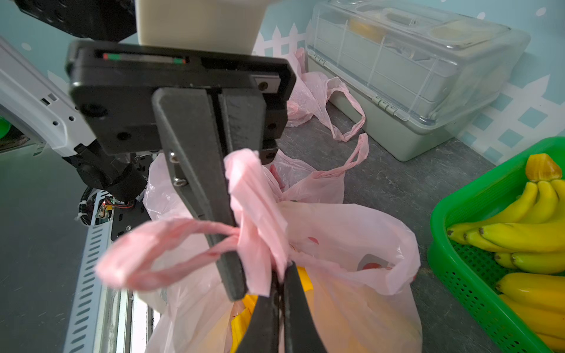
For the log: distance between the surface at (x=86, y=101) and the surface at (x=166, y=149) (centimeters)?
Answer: ~3.2 cm
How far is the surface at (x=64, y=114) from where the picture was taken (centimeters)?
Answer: ~27.4 cm
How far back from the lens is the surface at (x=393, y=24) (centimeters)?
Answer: ~38.9 cm
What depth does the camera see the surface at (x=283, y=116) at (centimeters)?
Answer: ~13.2 cm
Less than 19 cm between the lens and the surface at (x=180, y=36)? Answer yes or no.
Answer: yes
